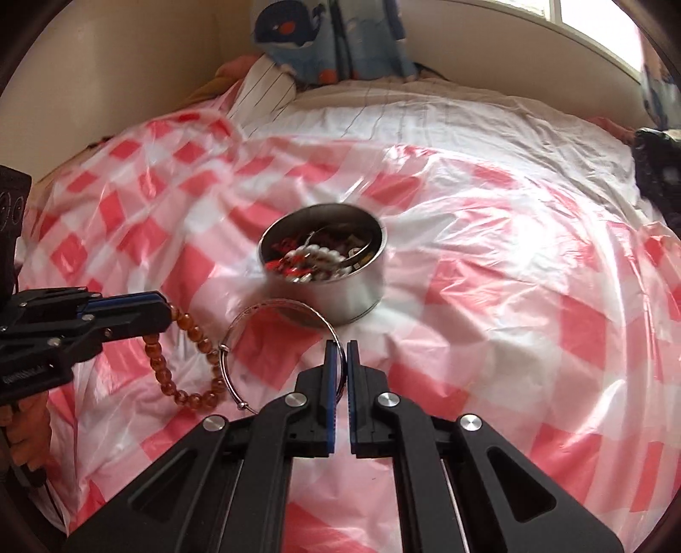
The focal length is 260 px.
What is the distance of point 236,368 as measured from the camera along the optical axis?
170mm

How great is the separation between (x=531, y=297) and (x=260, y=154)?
16.63 inches

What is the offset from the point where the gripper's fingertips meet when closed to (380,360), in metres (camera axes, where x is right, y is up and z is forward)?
(0.023, -0.010, 0.030)

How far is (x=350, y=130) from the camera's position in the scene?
0.46 meters

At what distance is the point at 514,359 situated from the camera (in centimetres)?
13.6

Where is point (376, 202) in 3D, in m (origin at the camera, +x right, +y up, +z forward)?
(0.036, 0.089, 0.272)

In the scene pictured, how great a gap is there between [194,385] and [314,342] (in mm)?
97

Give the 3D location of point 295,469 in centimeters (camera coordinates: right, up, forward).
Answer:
(-2.8, -10.9, 12.5)

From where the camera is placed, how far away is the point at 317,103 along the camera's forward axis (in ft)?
1.99

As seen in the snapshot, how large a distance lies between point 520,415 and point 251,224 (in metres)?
0.28

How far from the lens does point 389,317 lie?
0.19m

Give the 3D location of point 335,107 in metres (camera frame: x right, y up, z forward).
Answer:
(-0.018, 0.479, 0.589)

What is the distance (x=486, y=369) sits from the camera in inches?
5.41

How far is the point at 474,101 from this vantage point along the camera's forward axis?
0.53 meters

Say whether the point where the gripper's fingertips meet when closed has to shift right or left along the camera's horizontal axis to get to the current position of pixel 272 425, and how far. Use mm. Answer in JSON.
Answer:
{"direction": "left", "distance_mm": 21}

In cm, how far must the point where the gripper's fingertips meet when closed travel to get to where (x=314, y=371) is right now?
3.4

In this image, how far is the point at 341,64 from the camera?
2.061ft

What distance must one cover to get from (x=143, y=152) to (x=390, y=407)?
0.55 metres

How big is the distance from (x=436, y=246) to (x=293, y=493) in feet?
0.72

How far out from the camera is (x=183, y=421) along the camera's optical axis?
0.14 metres

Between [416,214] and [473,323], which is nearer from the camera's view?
[473,323]

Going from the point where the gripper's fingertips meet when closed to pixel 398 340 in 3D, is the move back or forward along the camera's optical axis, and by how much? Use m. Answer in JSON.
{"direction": "forward", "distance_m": 0.037}

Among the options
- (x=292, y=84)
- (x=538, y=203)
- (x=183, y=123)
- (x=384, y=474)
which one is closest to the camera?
(x=384, y=474)

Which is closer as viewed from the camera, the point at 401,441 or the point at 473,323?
the point at 401,441

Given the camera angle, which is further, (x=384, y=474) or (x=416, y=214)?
(x=416, y=214)

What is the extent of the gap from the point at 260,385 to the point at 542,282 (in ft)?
0.76

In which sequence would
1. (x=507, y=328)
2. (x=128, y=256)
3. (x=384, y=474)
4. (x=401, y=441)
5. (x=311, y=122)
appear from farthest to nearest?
(x=311, y=122), (x=128, y=256), (x=507, y=328), (x=384, y=474), (x=401, y=441)
